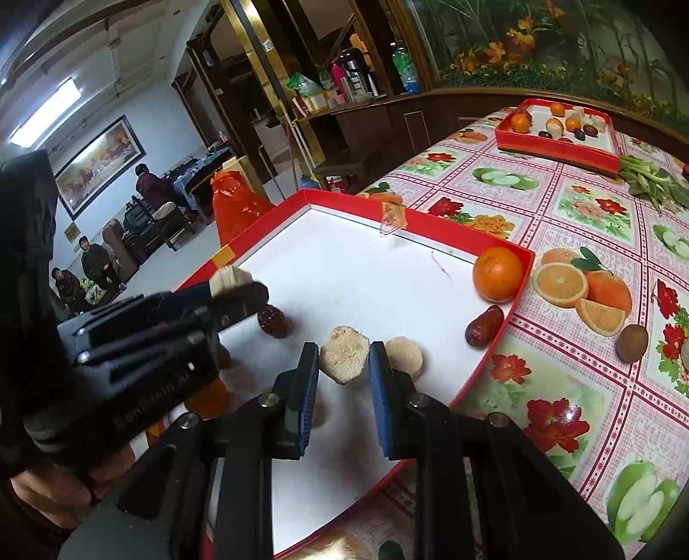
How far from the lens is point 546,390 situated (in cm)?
10.4

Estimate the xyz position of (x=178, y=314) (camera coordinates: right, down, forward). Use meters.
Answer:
(-0.098, 0.018, 0.137)

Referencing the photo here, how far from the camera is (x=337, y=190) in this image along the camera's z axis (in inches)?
68.24

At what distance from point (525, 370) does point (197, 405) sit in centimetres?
19.7

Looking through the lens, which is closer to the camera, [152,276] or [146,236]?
[152,276]

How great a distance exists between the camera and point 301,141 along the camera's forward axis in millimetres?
1869

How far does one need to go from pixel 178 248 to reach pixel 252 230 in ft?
11.275

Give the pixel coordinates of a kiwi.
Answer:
(631, 343)

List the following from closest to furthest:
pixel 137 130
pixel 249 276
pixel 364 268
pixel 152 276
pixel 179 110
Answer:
pixel 249 276
pixel 364 268
pixel 152 276
pixel 137 130
pixel 179 110

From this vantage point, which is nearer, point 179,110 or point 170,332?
point 170,332

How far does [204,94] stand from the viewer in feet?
10.176

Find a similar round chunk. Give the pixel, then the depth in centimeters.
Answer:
[404,357], 13.1 centimeters

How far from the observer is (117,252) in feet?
9.626

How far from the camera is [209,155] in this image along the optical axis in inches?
123.97

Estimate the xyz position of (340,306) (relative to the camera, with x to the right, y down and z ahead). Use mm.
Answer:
(0, 16, 191)

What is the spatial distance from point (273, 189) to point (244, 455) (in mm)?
3203

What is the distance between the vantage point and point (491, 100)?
0.853 metres

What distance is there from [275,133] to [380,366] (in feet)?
17.004

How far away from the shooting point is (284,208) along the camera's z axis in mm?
298
